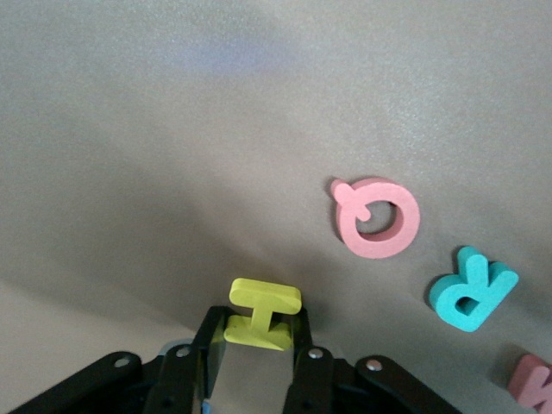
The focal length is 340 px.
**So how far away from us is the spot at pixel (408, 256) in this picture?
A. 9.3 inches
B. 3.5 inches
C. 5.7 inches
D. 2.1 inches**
C.

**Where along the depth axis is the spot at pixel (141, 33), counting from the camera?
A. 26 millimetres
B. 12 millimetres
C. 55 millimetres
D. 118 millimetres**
D.

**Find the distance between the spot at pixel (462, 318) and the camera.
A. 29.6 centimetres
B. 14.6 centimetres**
B.

